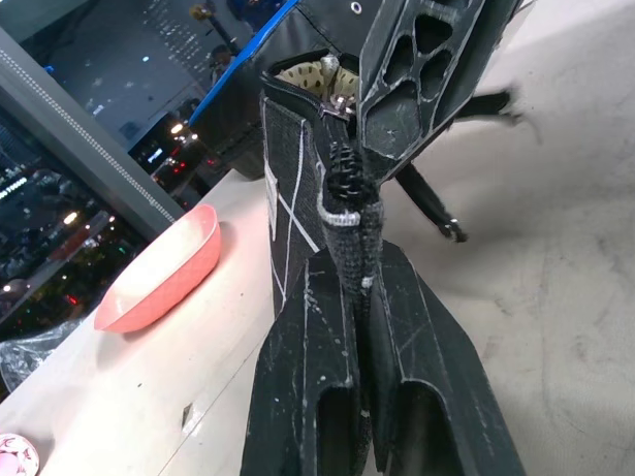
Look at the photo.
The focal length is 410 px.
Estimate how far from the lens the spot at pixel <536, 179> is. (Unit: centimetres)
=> I'd estimate 18.2 centimetres.
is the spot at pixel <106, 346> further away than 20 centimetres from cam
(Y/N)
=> Y
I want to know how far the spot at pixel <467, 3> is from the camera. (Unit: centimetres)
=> The camera is 7.0 centimetres from the spot at pixel <467, 3>.
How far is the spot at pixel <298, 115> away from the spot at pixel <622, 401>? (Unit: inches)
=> approx 4.4 inches
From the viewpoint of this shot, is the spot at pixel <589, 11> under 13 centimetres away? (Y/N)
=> N
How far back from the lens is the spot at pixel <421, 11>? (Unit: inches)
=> It's about 2.9 inches away.
